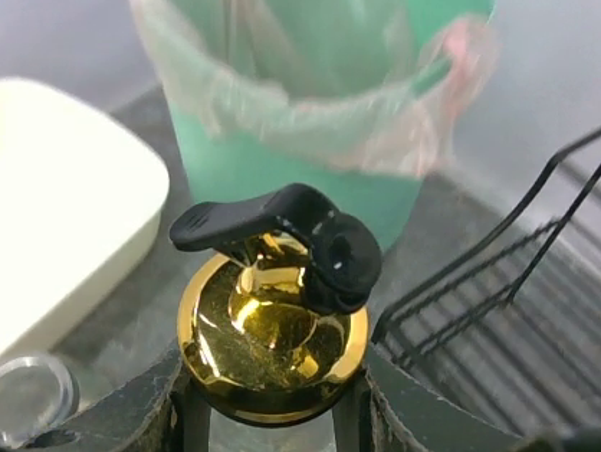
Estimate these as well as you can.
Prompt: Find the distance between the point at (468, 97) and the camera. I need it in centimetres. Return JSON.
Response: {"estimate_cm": 35.4}

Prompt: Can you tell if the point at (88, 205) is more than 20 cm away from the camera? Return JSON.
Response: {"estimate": true}

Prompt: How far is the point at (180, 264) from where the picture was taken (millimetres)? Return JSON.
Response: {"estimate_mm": 564}

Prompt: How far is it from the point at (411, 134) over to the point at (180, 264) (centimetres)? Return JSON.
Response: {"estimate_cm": 31.0}

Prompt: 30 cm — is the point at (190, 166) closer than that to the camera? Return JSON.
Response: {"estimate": false}

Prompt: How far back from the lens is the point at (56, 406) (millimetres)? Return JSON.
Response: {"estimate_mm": 365}

